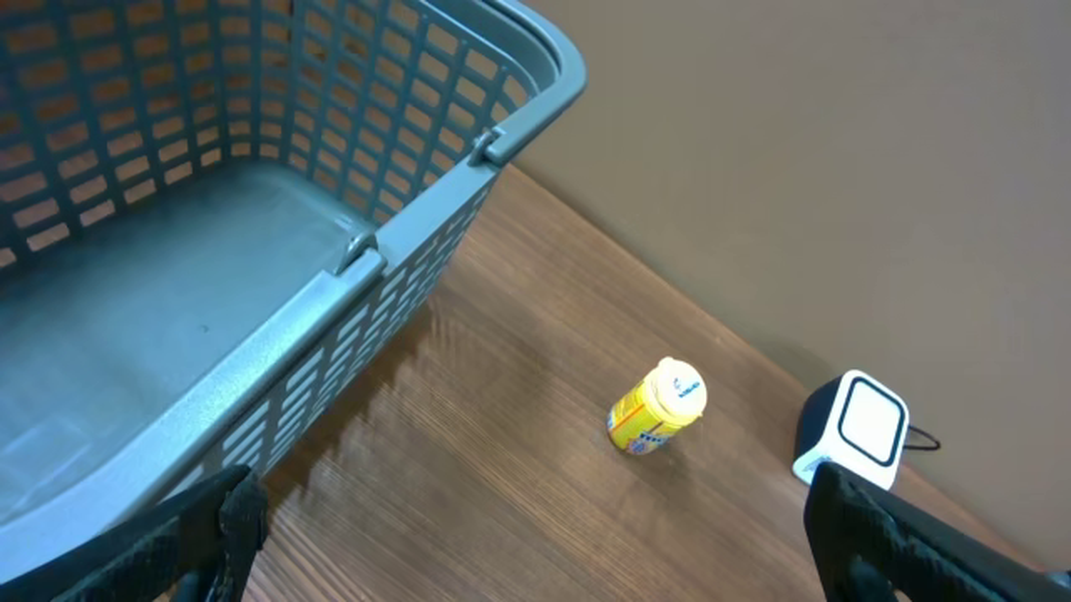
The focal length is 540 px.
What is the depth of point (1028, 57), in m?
0.45
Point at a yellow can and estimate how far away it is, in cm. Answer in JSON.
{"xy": [663, 403], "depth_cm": 46.6}
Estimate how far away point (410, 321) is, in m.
0.52
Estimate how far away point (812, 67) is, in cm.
52.8
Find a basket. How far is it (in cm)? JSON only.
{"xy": [258, 144], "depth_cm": 51.3}
